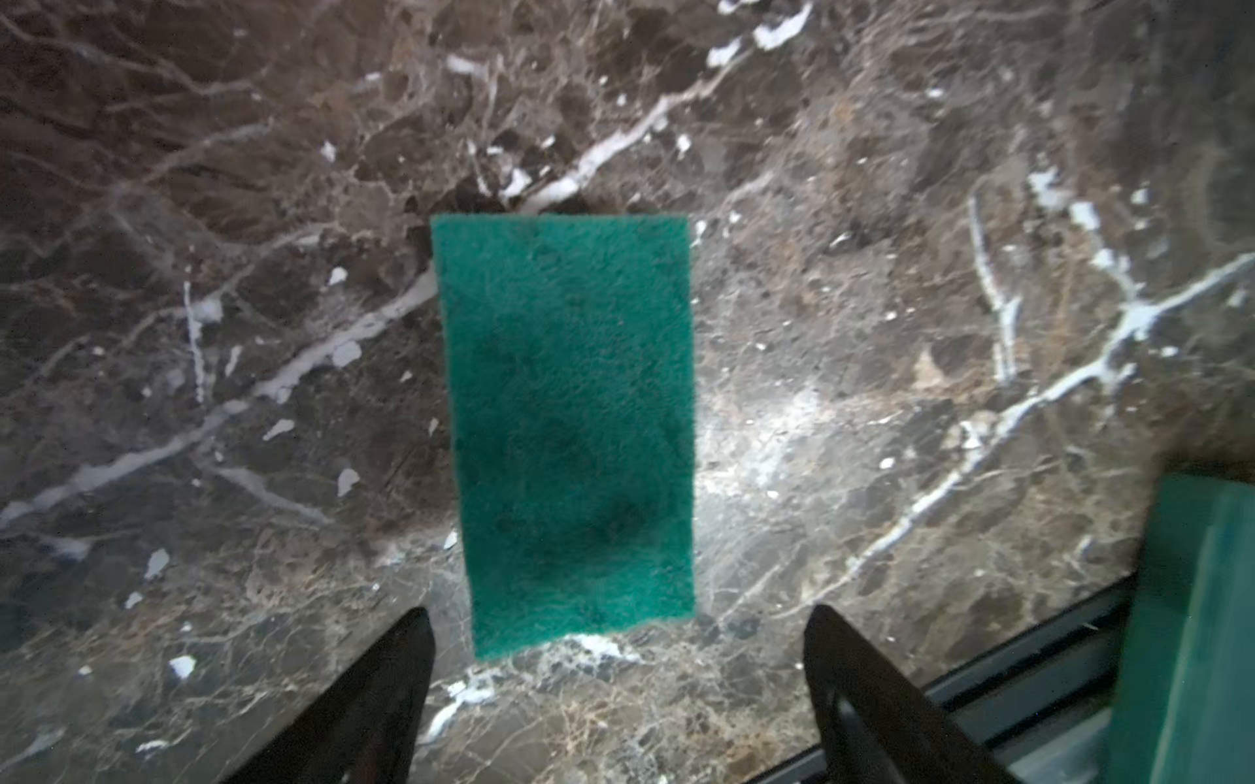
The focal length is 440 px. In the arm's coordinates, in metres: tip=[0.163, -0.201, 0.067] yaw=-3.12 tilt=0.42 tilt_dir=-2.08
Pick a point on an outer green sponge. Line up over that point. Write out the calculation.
Outer green sponge: at (564, 295)
Spot straight below the gripper: (590, 549)
Offset right in the picture ≈ -0.007 m
Offset up in the picture ≈ 0.069 m
Picture right, in the arm's axes = (cos(yaw), sin(yaw)) = (cos(-3.12), sin(-3.12)) = (-1.000, -0.022)
Picture up, in the arm's axes = (-sin(yaw), cos(yaw)) = (0.022, -1.000)
Move = offset right × picture right + offset up × picture up = -0.007 × (-1.000, -0.022) + 0.069 × (0.022, -1.000) = (0.009, -0.069) m
Goal = tip + move = (0.163, -0.201) + (0.009, -0.069) = (0.172, -0.270) m
Length of the move = √(0.009² + (-0.069)²) = 0.070 m
Lined up before moving (within 0.02 m)? 0.070 ≥ 0.02, so no
